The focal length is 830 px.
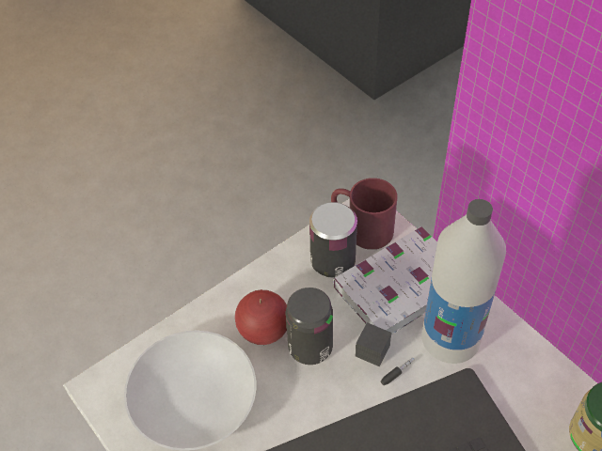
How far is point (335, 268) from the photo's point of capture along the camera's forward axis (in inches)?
52.06

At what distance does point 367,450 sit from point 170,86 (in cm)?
185.0

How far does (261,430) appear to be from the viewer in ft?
3.890

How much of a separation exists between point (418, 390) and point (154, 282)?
3.924ft

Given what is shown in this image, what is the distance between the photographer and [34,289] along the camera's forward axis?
7.379 feet

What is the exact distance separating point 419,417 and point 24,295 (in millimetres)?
1407

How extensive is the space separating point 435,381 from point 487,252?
0.255 meters

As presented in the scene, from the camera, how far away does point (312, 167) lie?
250.3 centimetres

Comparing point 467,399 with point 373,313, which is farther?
point 373,313

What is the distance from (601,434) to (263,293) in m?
0.500

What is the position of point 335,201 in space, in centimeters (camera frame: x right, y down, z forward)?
(5.7, -4.0, 138.6)

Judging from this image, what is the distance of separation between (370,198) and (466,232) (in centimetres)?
36.0

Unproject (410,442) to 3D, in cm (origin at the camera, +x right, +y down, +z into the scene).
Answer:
(15.2, 30.1, 115.8)

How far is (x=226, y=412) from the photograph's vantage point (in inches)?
47.14

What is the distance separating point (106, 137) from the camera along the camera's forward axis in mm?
2607

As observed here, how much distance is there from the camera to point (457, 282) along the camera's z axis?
108.7 centimetres

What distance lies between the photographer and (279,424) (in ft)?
3.908

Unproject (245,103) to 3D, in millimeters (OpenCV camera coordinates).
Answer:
(-182, -396, 2686)

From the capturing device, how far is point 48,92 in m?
2.748
